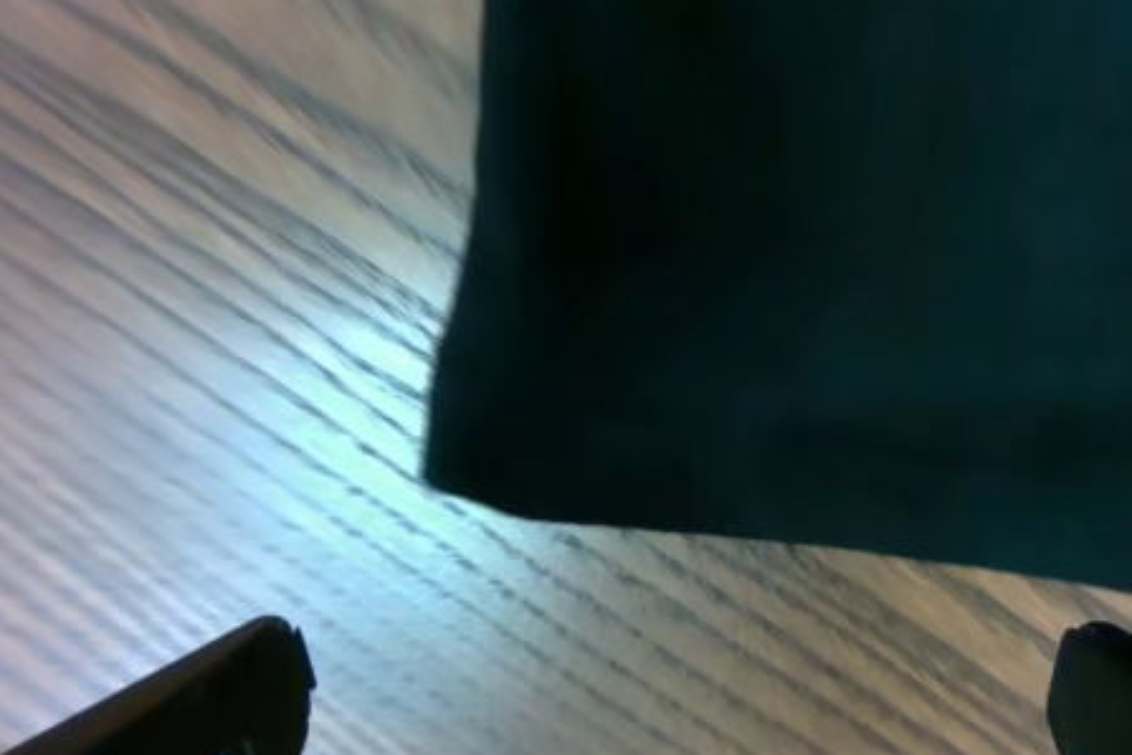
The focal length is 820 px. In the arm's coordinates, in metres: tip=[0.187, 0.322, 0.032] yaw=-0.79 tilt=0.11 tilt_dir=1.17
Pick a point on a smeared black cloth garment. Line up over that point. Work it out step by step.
Smeared black cloth garment: at (981, 264)
Where the gripper would land: (689, 498)
Gap right in the picture ≈ 0.041 m
Gap up in the picture ≈ 0.040 m
Picture right, in the arm's axes = (cos(yaw), sin(yaw)) = (cos(-0.79), sin(-0.79)) = (0.704, -0.710)
Picture up, in the arm's axes = (-sin(yaw), cos(yaw)) = (0.710, 0.704)
Move = gap right · picture right + gap up · picture up = 0.041 · (0.704, -0.710) + 0.040 · (0.710, 0.704) = (0.057, -0.001) m
Target = tip + move = (0.187, 0.322) + (0.057, -0.001) = (0.244, 0.321) m
Distance to move = √(0.057² + (-0.001)²) = 0.057 m
Lined up already (within 0.02 m)? 0.057 ≥ 0.02, so no
